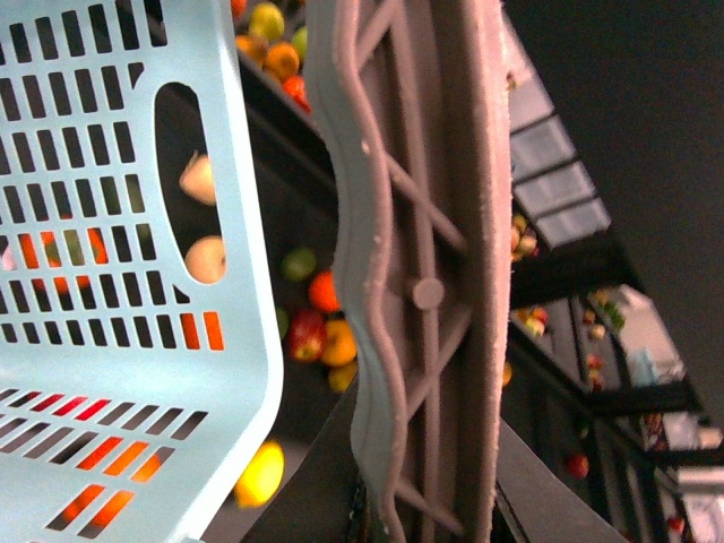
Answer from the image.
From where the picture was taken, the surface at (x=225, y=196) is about 9.2 inches away.
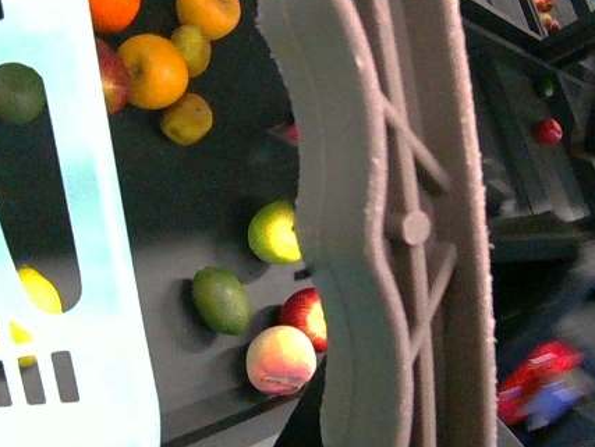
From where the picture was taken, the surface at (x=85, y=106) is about 9.3 inches away.
